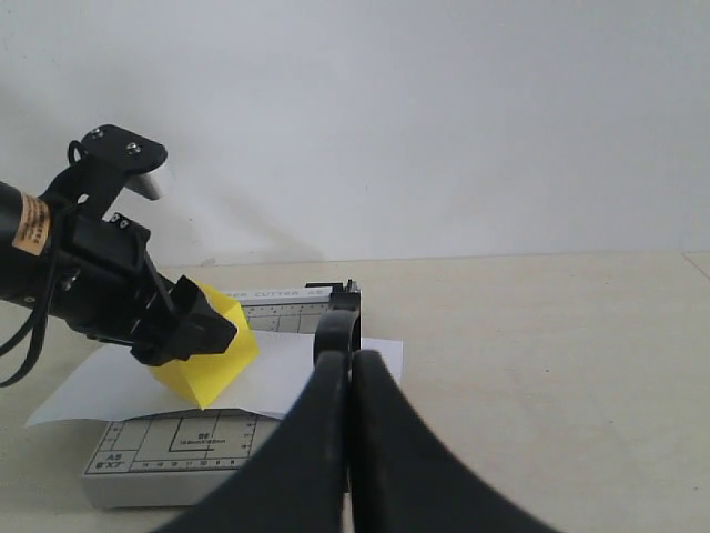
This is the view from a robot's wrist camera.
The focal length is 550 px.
Operator: The point at (682,480) vs the point at (592,81): is the first one farther from the camera?
Robot: nope
Operator: The point at (237,22) vs the point at (18,465): is the first one farther from the camera?
Robot: yep
Operator: The point at (487,133) vs the point at (160,423): is the first one farther from the camera?
Robot: yep
Operator: Tell me if the point at (369,384) is beyond 9 in from the camera.
Robot: nope
Operator: Please give distance of the point at (160,423) from the point at (369,384). Reply in plain English.
Robot: Straight-line distance, the point at (160,423) to the point at (369,384): 14.8 in.
Operator: What's the as-the-crow-flies distance from the point at (18,465) to the point at (592,81)? Answer in a sentence.
Robot: The direct distance between the point at (18,465) and the point at (592,81) works out to 25.7 in.
